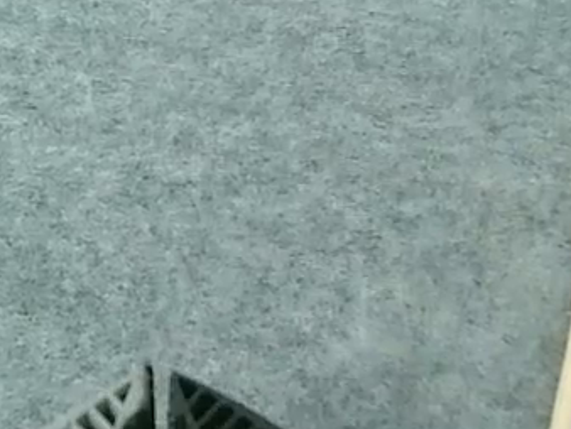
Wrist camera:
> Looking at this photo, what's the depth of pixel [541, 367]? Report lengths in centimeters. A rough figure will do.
I'd estimate 17 cm.
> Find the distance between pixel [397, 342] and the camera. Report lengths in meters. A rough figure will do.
I'd estimate 0.18 m.
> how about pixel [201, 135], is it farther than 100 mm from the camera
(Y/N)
Y
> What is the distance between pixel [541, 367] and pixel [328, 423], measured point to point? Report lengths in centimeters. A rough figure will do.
Around 5 cm, point to point.
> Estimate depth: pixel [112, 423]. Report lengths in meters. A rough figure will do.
Somewhere near 0.11 m.
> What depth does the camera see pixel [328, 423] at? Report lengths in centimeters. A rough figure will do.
It's roughly 17 cm from the lens.
